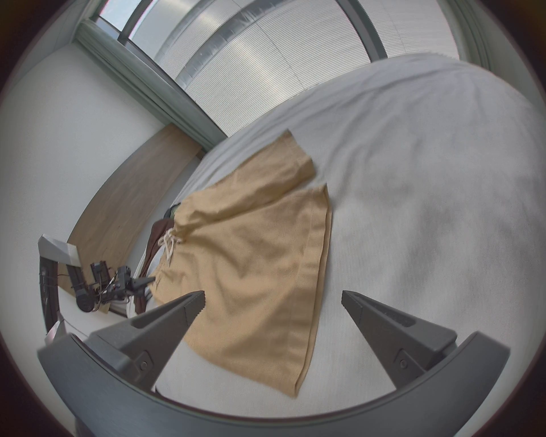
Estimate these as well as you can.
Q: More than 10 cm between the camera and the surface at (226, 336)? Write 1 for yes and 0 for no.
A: 1
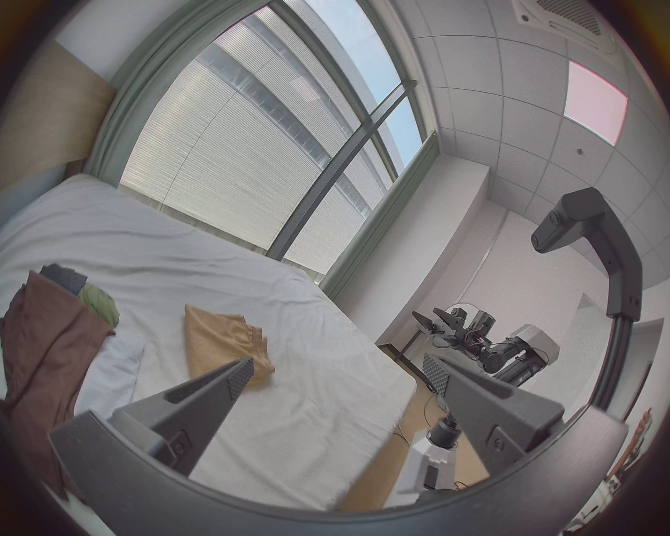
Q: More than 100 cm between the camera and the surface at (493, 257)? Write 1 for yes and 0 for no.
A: 1
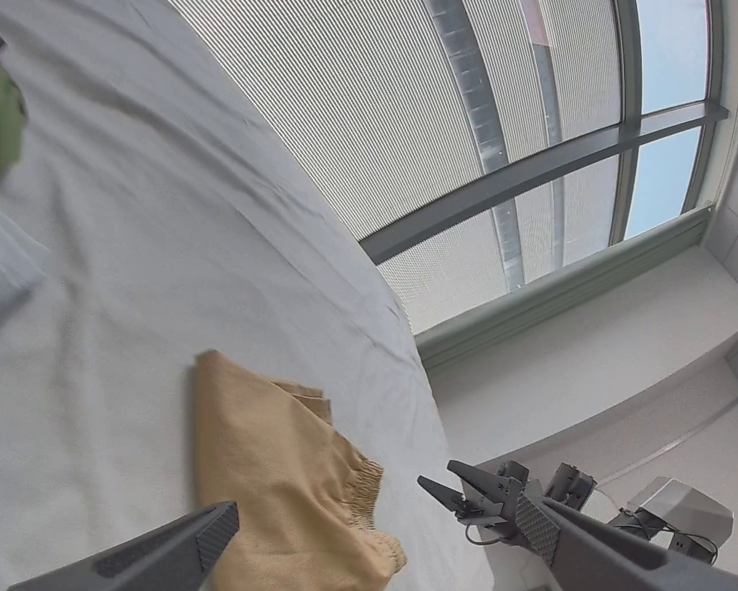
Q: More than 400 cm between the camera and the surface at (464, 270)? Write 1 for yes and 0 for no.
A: 0
